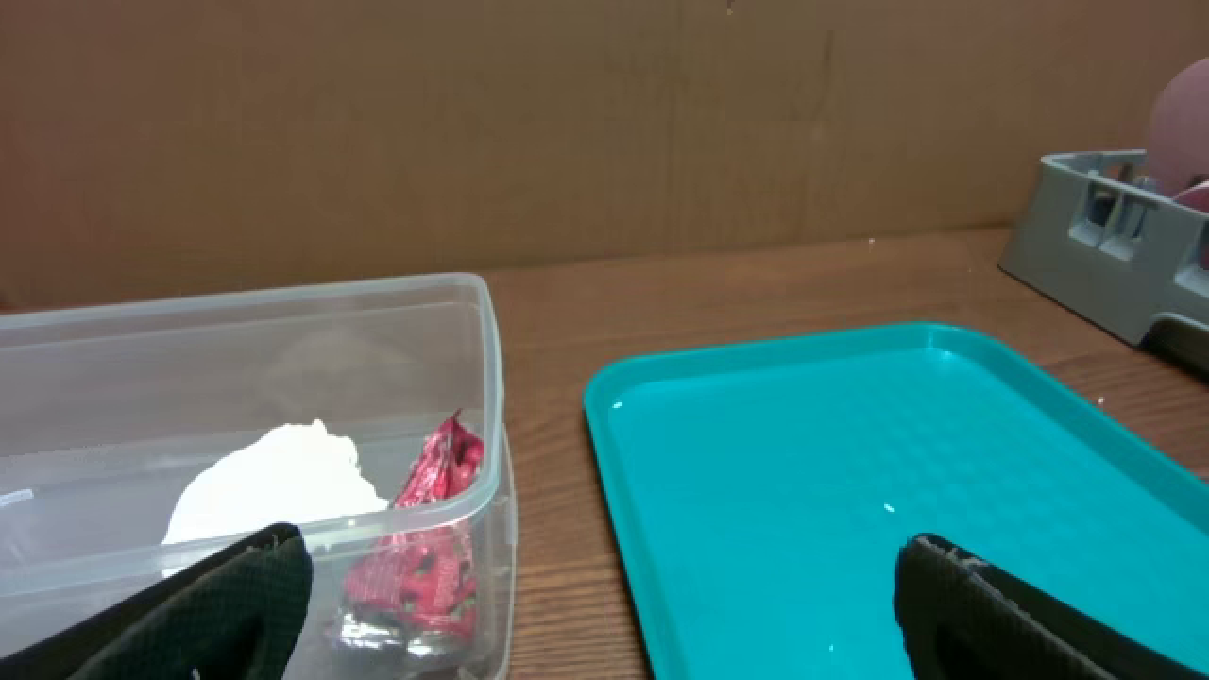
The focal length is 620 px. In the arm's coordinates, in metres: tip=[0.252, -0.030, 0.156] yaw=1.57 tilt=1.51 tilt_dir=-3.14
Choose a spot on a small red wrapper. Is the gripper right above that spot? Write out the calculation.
Small red wrapper: at (408, 582)
Where the gripper would land: below the image
Offset right in the image ≈ -0.066 m
Offset up in the image ≈ 0.071 m
Image right, in the arm's axes = (cos(yaw), sin(yaw)) = (cos(1.57), sin(1.57)) = (0.001, 1.000)
Image up, in the arm's axes = (-sin(yaw), cos(yaw)) = (-1.000, 0.001)
Move = offset right · image right + offset up · image up = -0.066 · (0.001, 1.000) + 0.071 · (-1.000, 0.001) = (-0.071, -0.066) m
Target = tip + move = (0.252, -0.030) + (-0.071, -0.066) = (0.181, -0.096) m
Length of the move = √((-0.071)² + (-0.066)²) = 0.097 m
Lined up (within 0.02 m)? 0.097 ≥ 0.02, so no
